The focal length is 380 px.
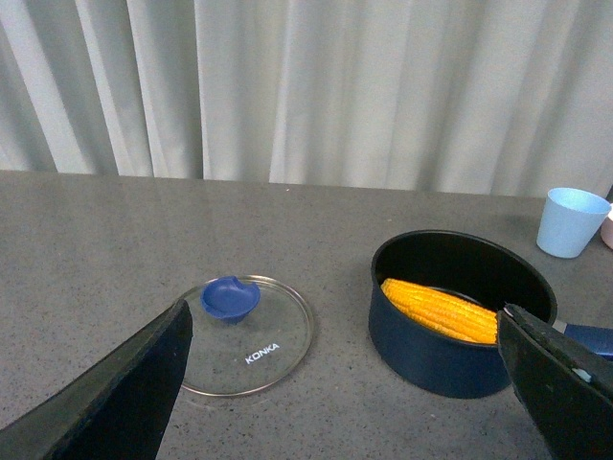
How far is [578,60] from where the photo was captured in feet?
1.978

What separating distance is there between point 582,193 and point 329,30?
1.493ft

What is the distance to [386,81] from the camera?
2.004 ft

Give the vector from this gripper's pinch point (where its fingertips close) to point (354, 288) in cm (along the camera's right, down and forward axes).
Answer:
(5.3, 4.5, 37.6)

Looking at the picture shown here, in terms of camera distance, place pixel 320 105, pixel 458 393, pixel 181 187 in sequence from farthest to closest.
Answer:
pixel 181 187, pixel 320 105, pixel 458 393

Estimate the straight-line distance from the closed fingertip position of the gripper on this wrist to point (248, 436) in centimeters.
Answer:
26.2

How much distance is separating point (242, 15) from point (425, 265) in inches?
18.17

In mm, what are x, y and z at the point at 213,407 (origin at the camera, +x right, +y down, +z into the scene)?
(-81, 151, 334)

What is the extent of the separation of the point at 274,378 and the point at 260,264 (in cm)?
18.9

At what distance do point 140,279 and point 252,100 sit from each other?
1.180 feet

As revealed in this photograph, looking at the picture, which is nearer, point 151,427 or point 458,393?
point 151,427

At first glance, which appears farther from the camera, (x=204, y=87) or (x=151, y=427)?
(x=204, y=87)

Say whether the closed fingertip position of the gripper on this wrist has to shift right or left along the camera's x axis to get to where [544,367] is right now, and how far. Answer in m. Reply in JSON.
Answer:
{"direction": "right", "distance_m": 0.043}

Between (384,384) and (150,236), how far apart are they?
15.85 inches

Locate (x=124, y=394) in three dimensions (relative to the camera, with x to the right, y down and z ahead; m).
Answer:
(-0.033, 0.029, 0.070)

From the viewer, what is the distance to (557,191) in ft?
1.833

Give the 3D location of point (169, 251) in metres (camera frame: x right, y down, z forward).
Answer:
(-0.194, 0.023, 0.542)

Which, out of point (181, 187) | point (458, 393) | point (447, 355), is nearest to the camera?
point (447, 355)

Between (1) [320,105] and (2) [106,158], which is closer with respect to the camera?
(1) [320,105]

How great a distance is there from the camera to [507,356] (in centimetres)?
9.5

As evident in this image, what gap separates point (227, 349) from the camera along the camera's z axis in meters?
0.389

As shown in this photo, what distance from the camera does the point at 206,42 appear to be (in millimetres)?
581

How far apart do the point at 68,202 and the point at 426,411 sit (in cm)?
65.9

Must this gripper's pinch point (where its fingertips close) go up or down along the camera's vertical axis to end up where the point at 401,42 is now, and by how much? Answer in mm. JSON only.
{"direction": "up", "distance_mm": 313}

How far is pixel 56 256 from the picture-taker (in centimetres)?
52.8

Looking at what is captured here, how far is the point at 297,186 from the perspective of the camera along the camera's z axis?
737mm

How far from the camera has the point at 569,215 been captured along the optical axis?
512 millimetres
